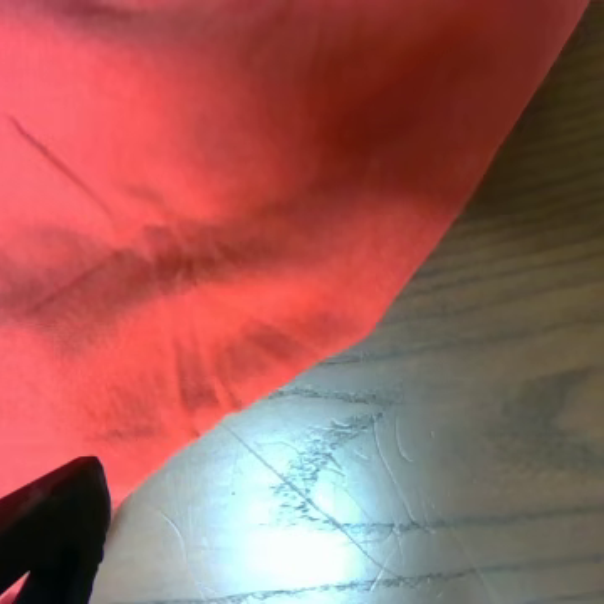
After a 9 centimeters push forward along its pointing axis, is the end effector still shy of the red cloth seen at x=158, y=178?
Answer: yes
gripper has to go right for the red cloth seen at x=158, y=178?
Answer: no
